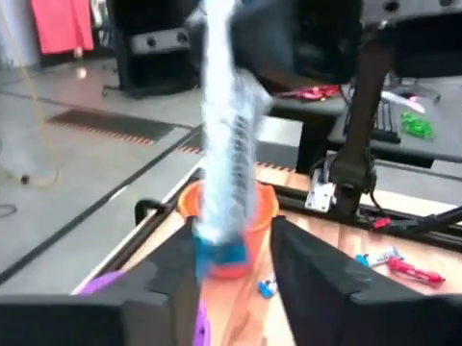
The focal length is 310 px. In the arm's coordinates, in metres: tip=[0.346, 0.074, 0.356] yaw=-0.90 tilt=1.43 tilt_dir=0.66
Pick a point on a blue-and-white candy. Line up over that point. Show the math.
Blue-and-white candy: pixel (226, 144)
Spot straight below the gripper: (238, 230)
Offset right in the picture ≈ -0.005 m
Offset up in the picture ≈ 0.003 m
Picture right, in the arm's axes = (cos(yaw), sin(yaw)) = (cos(-0.90), sin(-0.90)) = (0.622, -0.783)
Picture up, in the arm's axes = (-sin(yaw), cos(yaw)) = (0.783, 0.622)
Move = offset right × picture right + offset up × picture up = -0.005 × (0.622, -0.783) + 0.003 × (0.783, 0.622) = (-0.001, 0.006) m
New position = tip + move = (0.346, 0.074) + (-0.001, 0.006) = (0.345, 0.080) m
Length of the move = √((-0.001)² + 0.006²) = 0.006 m
Lined up before moving (within 0.02 m)? 0.006 < 0.02, so yes
